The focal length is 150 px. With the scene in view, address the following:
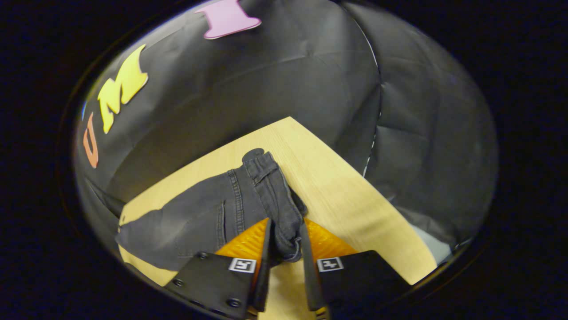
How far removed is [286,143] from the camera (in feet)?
0.872

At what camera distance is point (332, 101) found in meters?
0.391

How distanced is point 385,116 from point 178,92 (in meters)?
0.723

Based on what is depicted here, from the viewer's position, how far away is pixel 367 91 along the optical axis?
376 mm

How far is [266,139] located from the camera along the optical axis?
30.8cm

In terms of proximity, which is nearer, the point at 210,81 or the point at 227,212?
the point at 227,212

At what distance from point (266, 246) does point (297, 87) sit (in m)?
0.424

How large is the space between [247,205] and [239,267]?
0.410ft

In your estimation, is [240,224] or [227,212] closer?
[240,224]

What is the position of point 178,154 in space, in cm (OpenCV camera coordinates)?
(-35.3, -3.7, 37.0)

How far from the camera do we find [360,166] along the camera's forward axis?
2.170ft

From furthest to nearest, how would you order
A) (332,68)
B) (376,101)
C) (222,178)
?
(376,101)
(332,68)
(222,178)

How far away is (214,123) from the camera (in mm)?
363

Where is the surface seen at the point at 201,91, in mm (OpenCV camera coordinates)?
(-228, -221, 288)

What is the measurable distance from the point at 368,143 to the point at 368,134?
0.062 metres

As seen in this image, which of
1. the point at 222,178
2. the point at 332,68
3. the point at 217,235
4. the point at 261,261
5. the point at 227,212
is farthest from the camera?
the point at 332,68

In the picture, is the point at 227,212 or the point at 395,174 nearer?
the point at 227,212

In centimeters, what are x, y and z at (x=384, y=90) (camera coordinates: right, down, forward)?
(37.1, -31.3, 36.3)

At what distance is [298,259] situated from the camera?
0.098 metres

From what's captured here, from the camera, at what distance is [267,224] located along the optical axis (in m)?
0.121

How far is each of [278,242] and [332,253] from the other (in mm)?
52

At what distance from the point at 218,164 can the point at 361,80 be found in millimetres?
525

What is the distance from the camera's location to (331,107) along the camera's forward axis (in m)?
0.403
